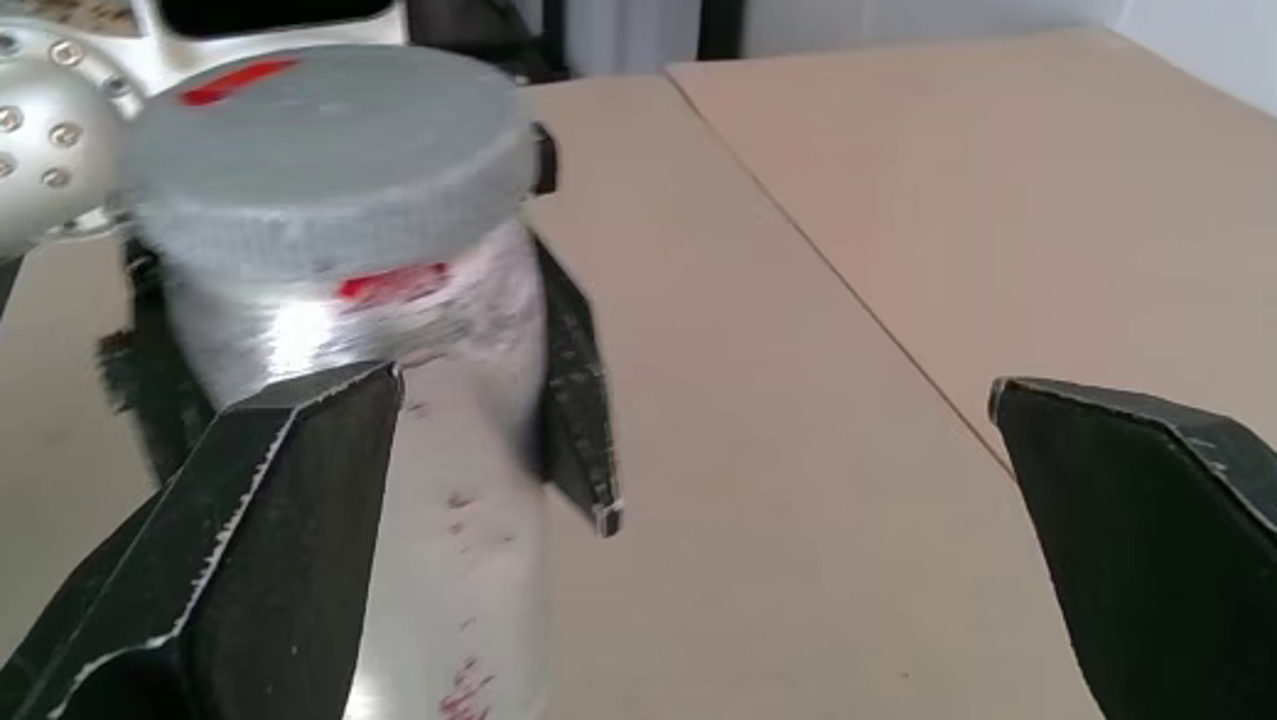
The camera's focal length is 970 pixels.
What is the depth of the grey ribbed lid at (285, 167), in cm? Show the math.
True span ≈ 4.8 cm
Endpoints: (123, 191), (532, 133)
Span in the image = √((532 - 123)² + (191 - 133)²) = 413 px
Distance = focal length · true span / span in the image = 970 · 4.8 / 413 = 11.3 cm
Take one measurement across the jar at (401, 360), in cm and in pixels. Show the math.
True span ≈ 12.0 cm
Endpoints: (286, 51), (534, 717)
Span in the image = √((534 - 286)² + (717 - 51)²) = 711 px
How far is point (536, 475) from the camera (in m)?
0.148
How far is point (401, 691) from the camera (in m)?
0.151
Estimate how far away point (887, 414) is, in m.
0.404
